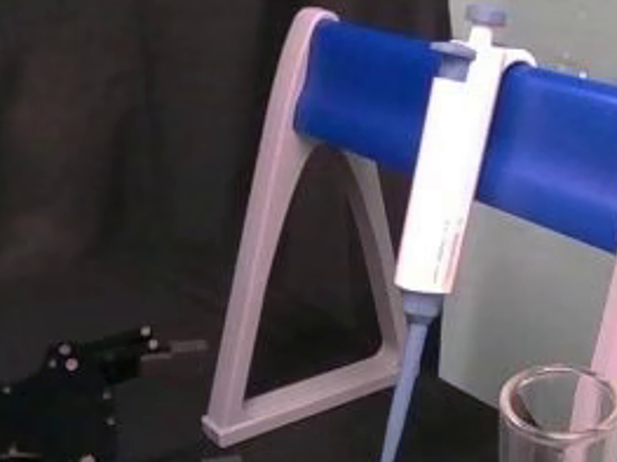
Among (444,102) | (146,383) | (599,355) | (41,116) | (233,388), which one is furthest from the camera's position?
(41,116)

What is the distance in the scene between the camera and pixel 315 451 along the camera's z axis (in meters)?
0.611

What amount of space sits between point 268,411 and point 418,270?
23.8 centimetres

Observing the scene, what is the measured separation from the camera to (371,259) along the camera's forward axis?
0.657 meters

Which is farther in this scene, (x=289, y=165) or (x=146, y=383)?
(x=146, y=383)

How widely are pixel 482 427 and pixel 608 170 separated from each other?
29.7cm

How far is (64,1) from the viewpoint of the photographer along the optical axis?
32.44 inches

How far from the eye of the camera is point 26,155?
857 millimetres

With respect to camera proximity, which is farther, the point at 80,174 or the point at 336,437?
the point at 80,174

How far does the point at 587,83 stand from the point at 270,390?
0.371 m

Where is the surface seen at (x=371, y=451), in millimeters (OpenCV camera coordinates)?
(42, 145, 609)

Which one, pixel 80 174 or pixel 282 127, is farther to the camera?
pixel 80 174

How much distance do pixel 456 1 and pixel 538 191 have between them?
611 mm

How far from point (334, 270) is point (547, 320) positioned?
24.2 centimetres

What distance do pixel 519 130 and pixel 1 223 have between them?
1.891 feet

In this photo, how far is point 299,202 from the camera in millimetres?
981

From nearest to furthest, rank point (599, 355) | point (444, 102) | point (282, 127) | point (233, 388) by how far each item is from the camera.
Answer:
point (599, 355) → point (444, 102) → point (282, 127) → point (233, 388)

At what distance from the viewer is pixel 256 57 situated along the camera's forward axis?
91.2 cm

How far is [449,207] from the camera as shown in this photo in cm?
42.8

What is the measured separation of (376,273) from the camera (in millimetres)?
660

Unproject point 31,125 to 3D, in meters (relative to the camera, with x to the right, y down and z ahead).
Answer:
(-0.234, -0.091, 0.850)

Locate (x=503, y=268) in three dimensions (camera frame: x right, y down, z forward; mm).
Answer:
(219, 42, 1021)

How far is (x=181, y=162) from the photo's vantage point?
0.932m
